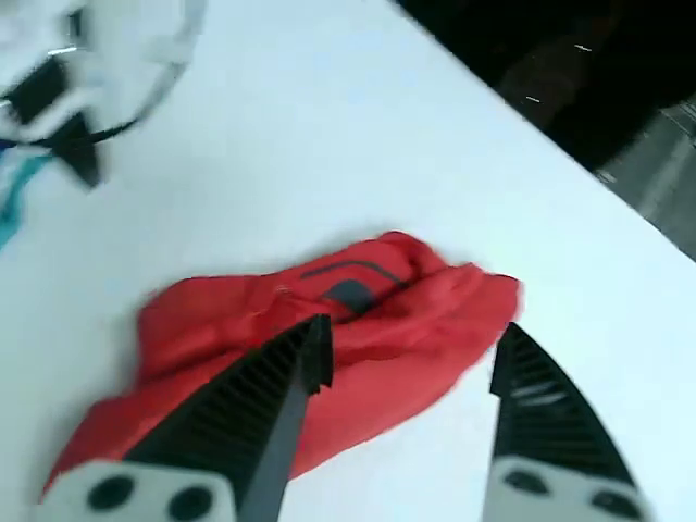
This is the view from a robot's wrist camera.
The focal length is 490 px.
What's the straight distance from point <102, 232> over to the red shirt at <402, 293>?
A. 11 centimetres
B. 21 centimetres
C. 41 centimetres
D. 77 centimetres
B
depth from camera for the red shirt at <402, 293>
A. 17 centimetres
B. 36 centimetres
B
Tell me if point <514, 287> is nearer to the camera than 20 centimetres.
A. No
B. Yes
A
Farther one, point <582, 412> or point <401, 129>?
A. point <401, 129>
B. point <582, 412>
A
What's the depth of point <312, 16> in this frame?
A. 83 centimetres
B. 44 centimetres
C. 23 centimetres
B
